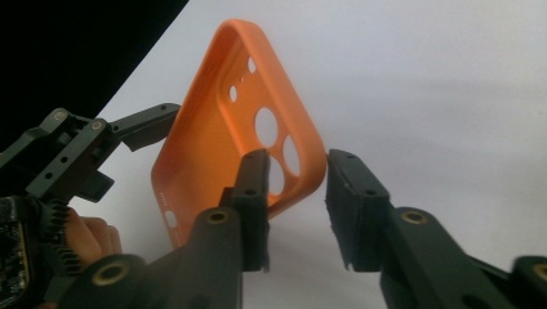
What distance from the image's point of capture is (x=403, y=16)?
0.294 metres

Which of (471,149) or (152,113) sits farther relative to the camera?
(471,149)

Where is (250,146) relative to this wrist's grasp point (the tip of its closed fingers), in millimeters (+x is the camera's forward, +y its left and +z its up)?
(15, 19, 10)

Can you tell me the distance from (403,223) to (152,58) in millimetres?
498

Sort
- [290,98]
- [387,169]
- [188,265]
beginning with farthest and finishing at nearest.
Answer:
1. [387,169]
2. [290,98]
3. [188,265]

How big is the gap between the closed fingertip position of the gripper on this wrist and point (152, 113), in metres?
0.094

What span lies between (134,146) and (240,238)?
0.431 ft

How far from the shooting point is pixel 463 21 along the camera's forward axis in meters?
0.262

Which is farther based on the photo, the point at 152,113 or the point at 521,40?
the point at 521,40

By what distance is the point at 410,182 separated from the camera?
0.211 meters

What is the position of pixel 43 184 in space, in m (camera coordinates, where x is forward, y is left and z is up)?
(0.136, 0.112, -0.015)

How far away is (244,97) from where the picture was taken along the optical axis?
0.411ft

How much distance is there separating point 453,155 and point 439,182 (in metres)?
0.025

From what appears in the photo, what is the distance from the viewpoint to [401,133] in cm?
23.2

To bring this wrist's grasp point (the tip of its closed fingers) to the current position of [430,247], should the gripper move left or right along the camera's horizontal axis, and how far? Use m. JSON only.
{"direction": "right", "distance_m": 0.024}

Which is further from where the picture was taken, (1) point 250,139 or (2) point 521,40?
(2) point 521,40

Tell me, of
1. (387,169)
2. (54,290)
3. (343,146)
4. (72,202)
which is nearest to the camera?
(54,290)

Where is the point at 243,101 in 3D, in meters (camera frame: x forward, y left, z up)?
(0.127, 0.013, 0.024)

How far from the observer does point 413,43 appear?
10.72 inches

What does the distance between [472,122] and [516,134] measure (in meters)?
0.027

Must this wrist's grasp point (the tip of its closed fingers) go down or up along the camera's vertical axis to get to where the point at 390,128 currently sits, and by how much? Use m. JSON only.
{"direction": "up", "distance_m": 0.029}

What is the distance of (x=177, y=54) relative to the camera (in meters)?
0.441

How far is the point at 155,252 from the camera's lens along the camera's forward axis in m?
0.275

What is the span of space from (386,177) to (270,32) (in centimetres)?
25.3

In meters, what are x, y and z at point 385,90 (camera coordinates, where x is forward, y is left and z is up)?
(0.259, -0.103, 0.059)

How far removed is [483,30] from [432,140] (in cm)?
12.3

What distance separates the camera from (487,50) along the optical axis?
238 millimetres
